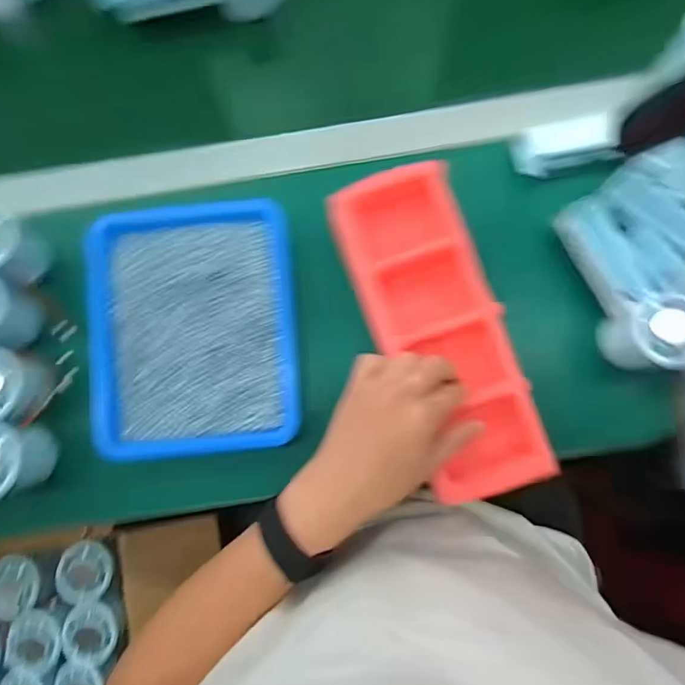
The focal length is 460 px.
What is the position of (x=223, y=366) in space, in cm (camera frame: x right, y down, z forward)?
(-10.6, 2.3, 40.2)

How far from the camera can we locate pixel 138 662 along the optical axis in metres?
0.321

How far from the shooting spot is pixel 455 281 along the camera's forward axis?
1.260 feet

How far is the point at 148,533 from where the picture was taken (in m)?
0.486

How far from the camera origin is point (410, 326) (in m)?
0.384

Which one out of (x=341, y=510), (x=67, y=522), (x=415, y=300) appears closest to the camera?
(x=341, y=510)

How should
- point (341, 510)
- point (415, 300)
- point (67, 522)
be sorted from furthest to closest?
point (67, 522) > point (415, 300) > point (341, 510)

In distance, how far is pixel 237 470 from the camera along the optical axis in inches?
21.00

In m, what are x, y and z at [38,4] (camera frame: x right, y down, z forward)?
(-0.306, -0.338, 0.467)

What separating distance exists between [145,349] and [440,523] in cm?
30.8

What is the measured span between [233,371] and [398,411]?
0.157 m

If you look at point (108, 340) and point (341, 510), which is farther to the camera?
point (108, 340)

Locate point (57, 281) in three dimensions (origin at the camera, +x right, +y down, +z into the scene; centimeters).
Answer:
(-27.9, -5.8, 44.0)

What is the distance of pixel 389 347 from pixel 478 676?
23.5 cm

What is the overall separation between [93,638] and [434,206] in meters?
0.526

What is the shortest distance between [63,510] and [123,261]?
1.031 feet

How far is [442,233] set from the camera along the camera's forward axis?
388mm

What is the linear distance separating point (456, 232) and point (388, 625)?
29.4cm

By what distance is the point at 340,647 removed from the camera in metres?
0.248

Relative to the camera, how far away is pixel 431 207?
0.391 meters

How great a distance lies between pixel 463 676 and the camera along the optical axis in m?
0.217

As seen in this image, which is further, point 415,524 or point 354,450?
point 415,524
